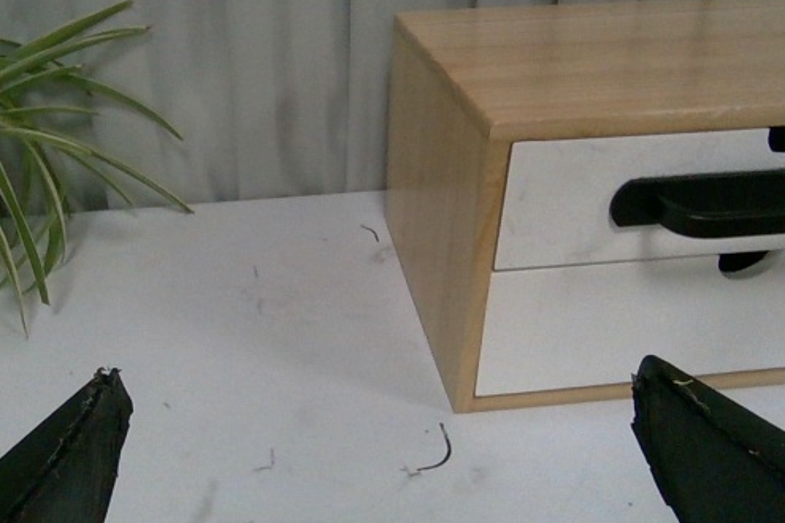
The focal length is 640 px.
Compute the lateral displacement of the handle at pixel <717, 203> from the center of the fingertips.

20.7 centimeters right

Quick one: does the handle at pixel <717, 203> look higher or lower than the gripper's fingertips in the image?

Higher

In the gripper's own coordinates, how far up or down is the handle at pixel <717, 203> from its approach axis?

8.2 centimeters down

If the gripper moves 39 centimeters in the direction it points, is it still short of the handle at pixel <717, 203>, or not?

Nope

